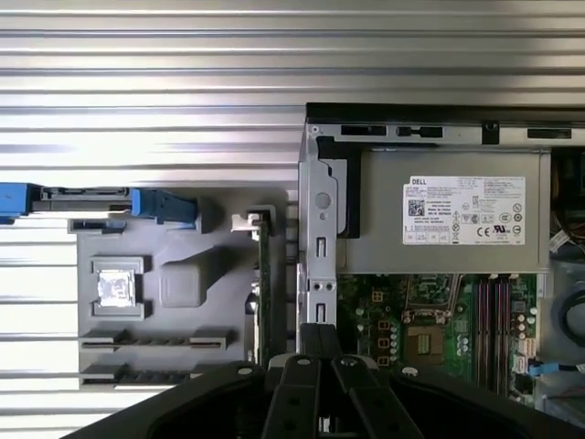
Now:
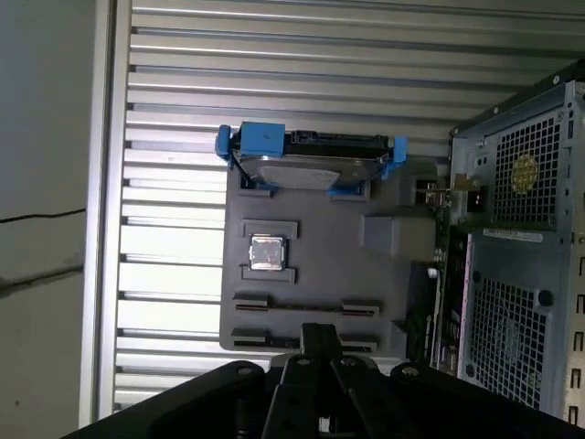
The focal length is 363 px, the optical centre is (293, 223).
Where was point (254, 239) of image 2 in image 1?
[101, 275]
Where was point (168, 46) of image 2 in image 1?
[14, 87]
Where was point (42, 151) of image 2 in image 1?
out of view
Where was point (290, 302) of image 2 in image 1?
[144, 335]
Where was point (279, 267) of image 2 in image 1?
[128, 302]
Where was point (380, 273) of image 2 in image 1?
[233, 303]
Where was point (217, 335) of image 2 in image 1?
[75, 371]
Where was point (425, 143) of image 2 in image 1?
[274, 169]
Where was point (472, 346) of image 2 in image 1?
hidden
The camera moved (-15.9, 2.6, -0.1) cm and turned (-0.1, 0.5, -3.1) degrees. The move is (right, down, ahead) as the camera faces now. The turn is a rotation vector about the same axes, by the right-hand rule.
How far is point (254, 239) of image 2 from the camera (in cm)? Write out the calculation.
Same point in image 1: (101, 275)
Lens distortion: small
Without the rotation = (101, 275) rotated by (0.1, -0.5, 3.1) degrees = (94, 264)
Shift in x = 94 - 254 = -160 px
Pixels from centre = 94 - 293 = -199 px
Depth = (focal length × move right - pixels from centre × move ahead) / shift = (363 × (-15.9) - (-199) × (-0.1)) / (-160) = (-5771.7 - 19.9) / (-160) = -5791.6 / (-160) = 36.2 cm
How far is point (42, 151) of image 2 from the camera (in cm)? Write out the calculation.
Same point in image 1: out of view, so can't triangulate
Depth by eye ≈ 116.5 cm
